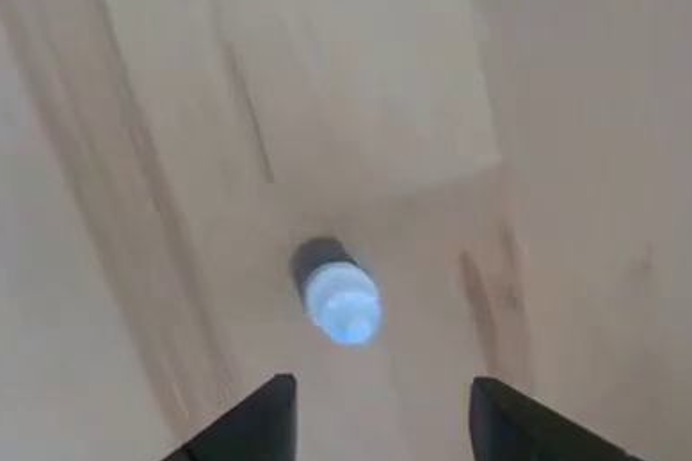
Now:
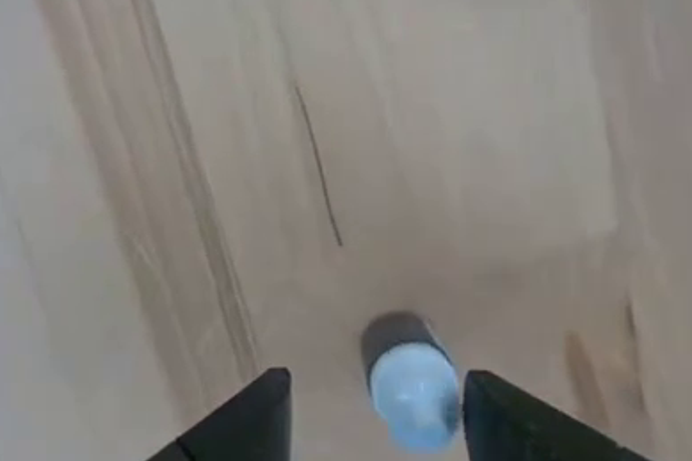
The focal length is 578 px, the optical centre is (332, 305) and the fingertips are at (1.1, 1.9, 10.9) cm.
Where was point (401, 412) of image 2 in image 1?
[332, 319]
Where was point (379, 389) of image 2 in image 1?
[312, 300]
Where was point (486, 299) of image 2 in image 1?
[394, 222]
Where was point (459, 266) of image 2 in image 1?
[371, 194]
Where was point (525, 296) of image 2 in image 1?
[426, 218]
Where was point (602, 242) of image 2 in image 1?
[484, 174]
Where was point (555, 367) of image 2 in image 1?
[452, 276]
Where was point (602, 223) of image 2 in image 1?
[486, 158]
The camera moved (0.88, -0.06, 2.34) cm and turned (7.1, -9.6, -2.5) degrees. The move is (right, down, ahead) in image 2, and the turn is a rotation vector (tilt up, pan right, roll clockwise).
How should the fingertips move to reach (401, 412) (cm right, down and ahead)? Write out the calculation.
Match in image 1: (332, 319)
Lens distortion: small
With the camera's turn undone = (332, 319) rotated by (-7.1, 9.6, 2.5) degrees = (428, 394)
Disparity in x = 428 - 401 = 27 px
Pixels from centre = 428 - 332 = 96 px
Depth = (focal length * move right - pixels from centre * move ahead) / disparity = (578 * 0.88 - 96 * 2.34) / 27 = (508.64 - 224.64) / 27 = 284 / 27 = 10.5 cm
Right of the camera = (x - centre x) * depth / focal length = (401 - 332) * 10.5 / 578 = 1.3 cm
Down from the camera = (y - centre y) * depth / focal length = (412 - 305) * 10.5 / 578 = 1.9 cm
From the fingertips = (right, down, depth) - fingertips = (1.3, 1.9, 10.5) - (1.1, 1.9, 10.9) = (0.2, 0.0, -0.4) cm
Is that point where the fingertips would close? yes
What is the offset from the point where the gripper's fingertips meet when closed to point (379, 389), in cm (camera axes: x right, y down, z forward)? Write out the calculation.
Match in image 1: (312, 300)
Lens distortion: small
With the camera's turn undone = (312, 300) rotated by (-7.1, 9.6, 2.5) degrees = (408, 374)
Disparity in x = 408 - 379 = 29 px
Pixels from centre = 408 - 332 = 76 px
Depth = (focal length * move right - pixels from centre * move ahead) / disparity = (578 * 0.88 - 76 * 2.34) / 29 = (508.64 - 177.84) / 29 = 330.8 / 29 = 11.4 cm
Right of the camera = (x - centre x) * depth / focal length = (379 - 332) * 11.4 / 578 = 0.9 cm
Down from the camera = (y - centre y) * depth / focal length = (389 - 305) * 11.4 / 578 = 1.7 cm
From the fingertips = (right, down, depth) - fingertips = (0.9, 1.7, 11.4) - (1.1, 1.9, 10.9) = (-0.2, -0.2, 0.5) cm
Is that point where the fingertips would close? maybe
